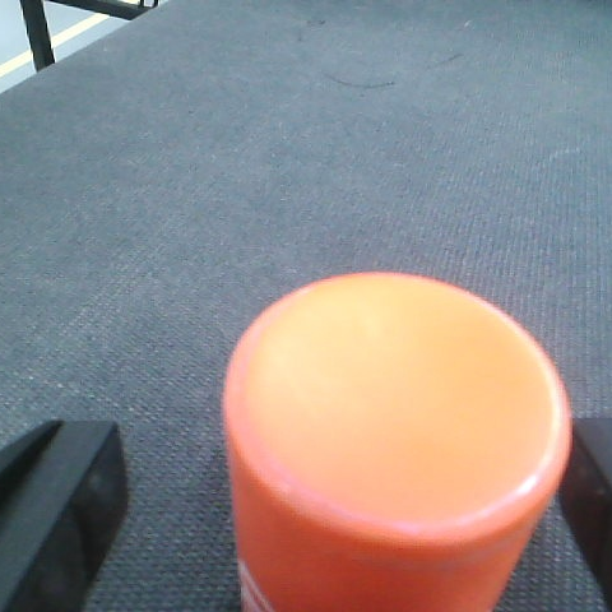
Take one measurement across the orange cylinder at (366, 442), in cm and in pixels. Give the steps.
Physical size ≈ 4.1 cm
Endpoints: (227, 442), (569, 442)
Apparent size = 569 - 227 = 342 px
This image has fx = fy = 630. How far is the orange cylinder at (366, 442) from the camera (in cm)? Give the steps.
Depth = focal length · physical size / apparent size = 630 · 4.1 / 342 = 7.6 cm
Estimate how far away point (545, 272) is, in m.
0.22
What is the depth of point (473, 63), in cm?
34.5
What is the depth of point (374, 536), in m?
0.07
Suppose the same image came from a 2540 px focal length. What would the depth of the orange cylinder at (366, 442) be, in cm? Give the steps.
Depth = focal length · physical size / apparent size = 2540 · 4.1 / 342 = 30.5 cm
